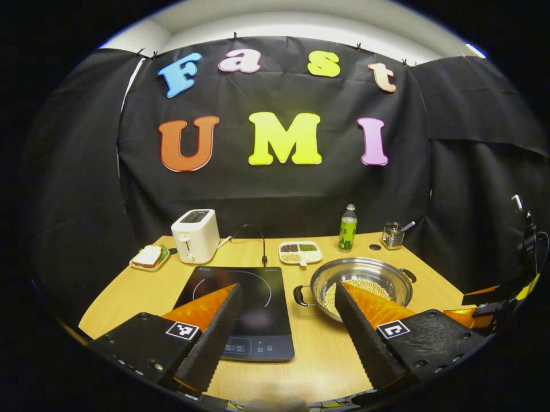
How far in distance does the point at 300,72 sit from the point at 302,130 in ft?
1.248

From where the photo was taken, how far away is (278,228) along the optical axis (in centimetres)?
85.8

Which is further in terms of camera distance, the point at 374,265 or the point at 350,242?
the point at 350,242

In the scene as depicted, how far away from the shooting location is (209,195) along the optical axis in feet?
2.626

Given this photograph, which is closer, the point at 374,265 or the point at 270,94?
the point at 374,265

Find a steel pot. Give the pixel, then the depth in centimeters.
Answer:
[368, 273], 43.9 centimeters

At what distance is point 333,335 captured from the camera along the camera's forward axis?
10.51 inches

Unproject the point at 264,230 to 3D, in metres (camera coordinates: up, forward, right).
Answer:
(-0.130, 0.856, -0.051)

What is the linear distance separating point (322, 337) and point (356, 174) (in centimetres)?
79.5

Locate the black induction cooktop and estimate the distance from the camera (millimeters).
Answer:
(248, 303), 349 millimeters

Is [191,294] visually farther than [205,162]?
No

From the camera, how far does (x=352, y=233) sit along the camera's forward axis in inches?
24.27

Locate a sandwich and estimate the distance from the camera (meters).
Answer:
[149,257], 0.508 meters

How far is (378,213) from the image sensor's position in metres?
0.868

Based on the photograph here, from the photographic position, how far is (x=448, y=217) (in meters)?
0.645

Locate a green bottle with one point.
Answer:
[348, 228]

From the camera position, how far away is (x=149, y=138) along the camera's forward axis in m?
0.698

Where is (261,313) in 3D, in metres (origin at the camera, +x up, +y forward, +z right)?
(-0.252, 0.319, -0.033)

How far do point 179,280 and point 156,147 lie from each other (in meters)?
0.692

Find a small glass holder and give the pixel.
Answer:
(392,236)

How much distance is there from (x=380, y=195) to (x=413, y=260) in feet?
1.470

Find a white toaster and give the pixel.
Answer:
[195,234]

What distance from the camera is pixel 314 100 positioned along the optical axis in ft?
2.387
